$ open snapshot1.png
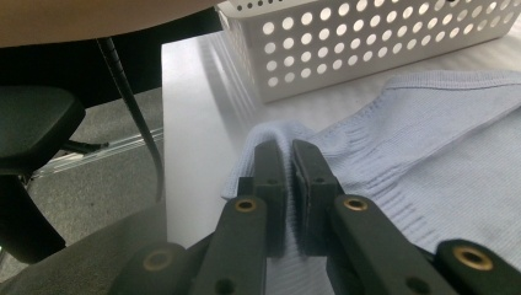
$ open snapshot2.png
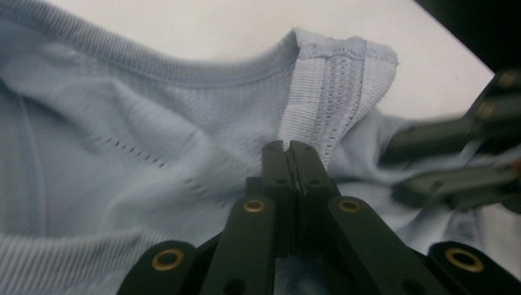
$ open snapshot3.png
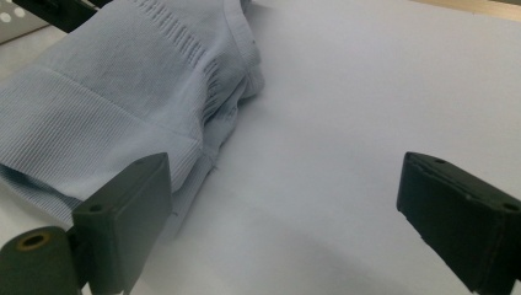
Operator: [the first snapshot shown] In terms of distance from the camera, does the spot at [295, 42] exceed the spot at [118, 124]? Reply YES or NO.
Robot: NO
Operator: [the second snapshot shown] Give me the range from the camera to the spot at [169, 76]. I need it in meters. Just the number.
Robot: 0.150
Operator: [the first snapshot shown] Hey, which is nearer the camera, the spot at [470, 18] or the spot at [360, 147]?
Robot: spot at [360, 147]
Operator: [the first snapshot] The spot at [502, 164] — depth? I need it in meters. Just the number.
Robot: 0.164
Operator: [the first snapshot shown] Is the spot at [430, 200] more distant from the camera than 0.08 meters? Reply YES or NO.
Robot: YES
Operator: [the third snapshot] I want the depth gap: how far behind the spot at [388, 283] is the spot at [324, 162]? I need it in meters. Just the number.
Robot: 0.047
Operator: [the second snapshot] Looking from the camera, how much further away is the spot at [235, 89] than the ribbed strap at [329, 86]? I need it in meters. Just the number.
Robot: 0.027
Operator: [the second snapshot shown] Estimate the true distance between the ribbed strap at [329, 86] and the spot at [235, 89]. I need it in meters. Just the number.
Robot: 0.055
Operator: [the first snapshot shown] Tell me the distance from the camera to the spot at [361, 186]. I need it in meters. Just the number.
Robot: 0.160
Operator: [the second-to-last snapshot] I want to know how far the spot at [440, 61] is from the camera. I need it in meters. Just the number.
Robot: 0.319
